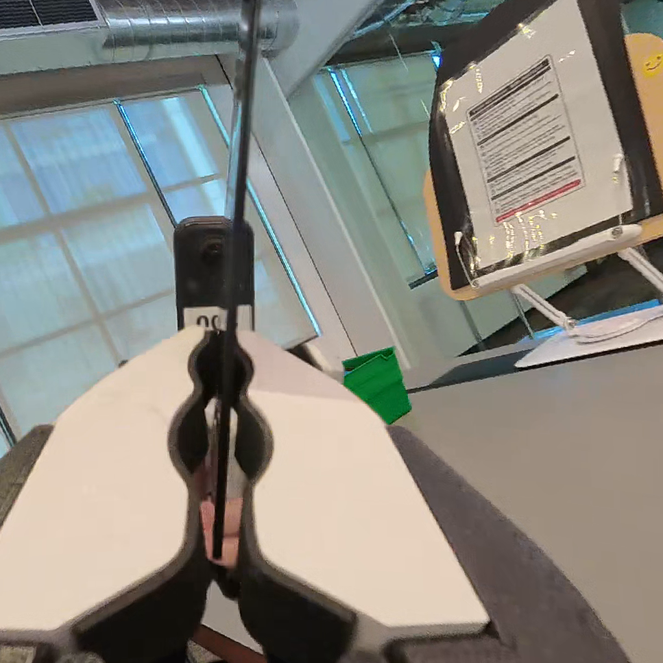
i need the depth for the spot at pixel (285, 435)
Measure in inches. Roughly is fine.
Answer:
Roughly 4 inches.
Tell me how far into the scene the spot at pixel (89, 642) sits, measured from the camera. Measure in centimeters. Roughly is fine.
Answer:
Its depth is about 6 centimeters.
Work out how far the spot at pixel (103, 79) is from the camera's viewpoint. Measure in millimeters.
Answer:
Looks like 3525 millimeters.
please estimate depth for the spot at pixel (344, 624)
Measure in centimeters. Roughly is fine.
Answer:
It's roughly 6 centimeters from the lens.
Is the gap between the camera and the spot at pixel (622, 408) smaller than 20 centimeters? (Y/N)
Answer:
N
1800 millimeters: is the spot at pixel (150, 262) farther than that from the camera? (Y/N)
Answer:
Y
